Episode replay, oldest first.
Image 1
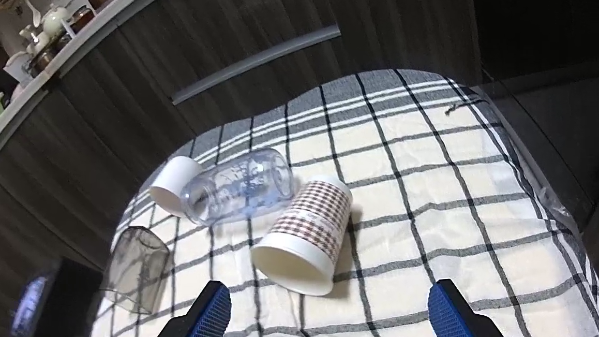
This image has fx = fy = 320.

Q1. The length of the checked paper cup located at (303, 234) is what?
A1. 4.1 inches.

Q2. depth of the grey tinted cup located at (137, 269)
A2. 12.2 inches.

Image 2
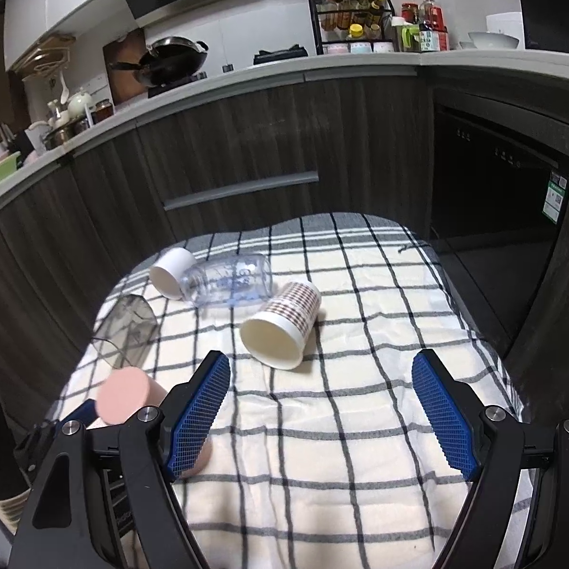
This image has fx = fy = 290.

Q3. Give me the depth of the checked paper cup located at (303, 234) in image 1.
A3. 9.5 inches.

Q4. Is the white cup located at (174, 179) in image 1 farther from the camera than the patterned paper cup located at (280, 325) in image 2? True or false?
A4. True.

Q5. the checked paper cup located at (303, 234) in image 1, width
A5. 2.3 inches.

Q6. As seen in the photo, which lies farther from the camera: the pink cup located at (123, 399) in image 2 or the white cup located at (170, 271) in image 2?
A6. The white cup.

